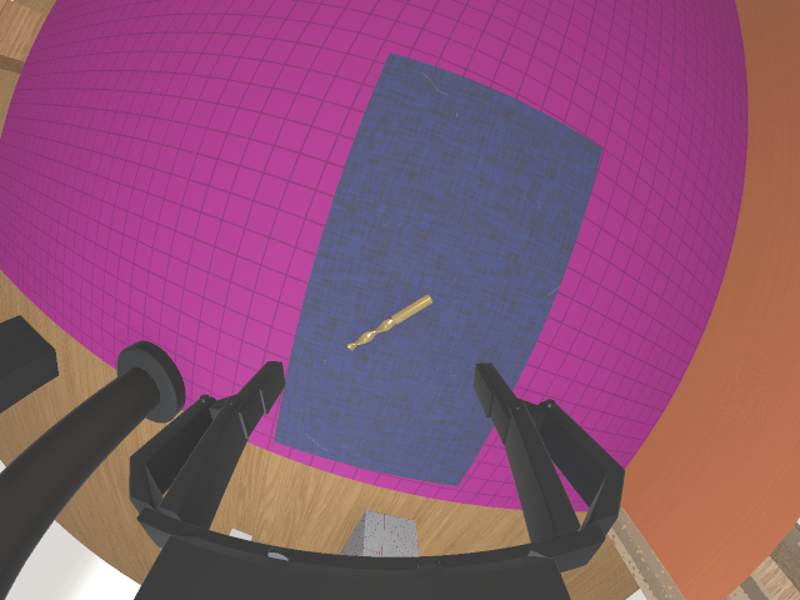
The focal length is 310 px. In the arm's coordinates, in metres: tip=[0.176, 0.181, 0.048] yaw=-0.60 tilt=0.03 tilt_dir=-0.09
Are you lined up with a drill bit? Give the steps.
Drill bit: pixel (393, 320)
Spot straight below the gripper: (381, 326)
Error right in the image ≈ 0.009 m
Error up in the image ≈ 0.006 m
Image right, in the arm's axes = (cos(yaw), sin(yaw)) = (cos(-0.60), sin(-0.60)) = (0.825, -0.565)
Image up, in the arm's axes = (-sin(yaw), cos(yaw)) = (0.565, 0.825)
Move = error right * image right + error up * image up = 0.009 * (0.825, -0.565) + 0.006 * (0.565, 0.825) = (0.011, 0.000) m
Goal = tip + move = (0.176, 0.181) + (0.011, 0.000) = (0.187, 0.181) m
Length of the move = sqrt(0.011^2 + 0.000^2) = 0.011 m
Lined up (within 0.02 m)? 0.011 < 0.02, so yes
